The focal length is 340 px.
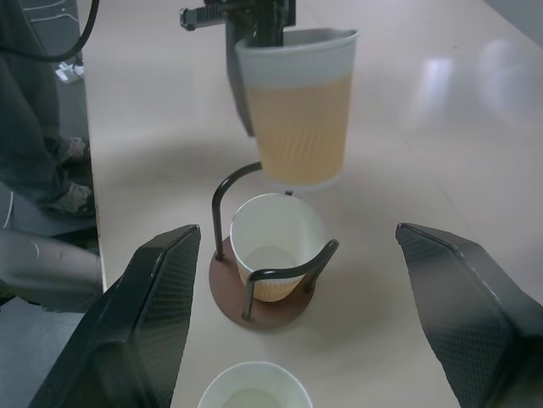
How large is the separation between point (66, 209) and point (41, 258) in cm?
76.2

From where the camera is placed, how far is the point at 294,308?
0.318 metres

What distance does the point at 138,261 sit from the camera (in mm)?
74

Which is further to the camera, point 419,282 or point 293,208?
point 293,208

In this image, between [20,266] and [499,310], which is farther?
[20,266]

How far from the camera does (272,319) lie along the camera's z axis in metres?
0.312

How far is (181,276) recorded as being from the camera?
8.3 cm

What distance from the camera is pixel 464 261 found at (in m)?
0.071

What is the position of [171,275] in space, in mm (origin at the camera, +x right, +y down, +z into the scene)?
(-22, 16, 77)

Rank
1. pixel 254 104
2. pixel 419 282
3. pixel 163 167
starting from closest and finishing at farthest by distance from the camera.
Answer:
pixel 419 282 < pixel 254 104 < pixel 163 167

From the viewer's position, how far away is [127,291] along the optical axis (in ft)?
0.216

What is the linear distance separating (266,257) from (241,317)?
0.198ft

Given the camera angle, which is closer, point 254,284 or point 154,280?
point 154,280

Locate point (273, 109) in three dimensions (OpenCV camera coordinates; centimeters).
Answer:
(0.4, -5.5, 19.4)

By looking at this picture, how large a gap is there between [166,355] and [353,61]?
0.180m

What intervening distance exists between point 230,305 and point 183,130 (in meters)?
0.234

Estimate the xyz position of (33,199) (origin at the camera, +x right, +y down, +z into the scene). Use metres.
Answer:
(-0.727, -0.015, 1.031)

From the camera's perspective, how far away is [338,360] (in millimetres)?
299

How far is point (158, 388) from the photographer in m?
0.067

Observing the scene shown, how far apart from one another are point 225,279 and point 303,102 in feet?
0.656

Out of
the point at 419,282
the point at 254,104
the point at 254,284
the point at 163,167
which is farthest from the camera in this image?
the point at 163,167

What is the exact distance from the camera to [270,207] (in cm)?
27.7
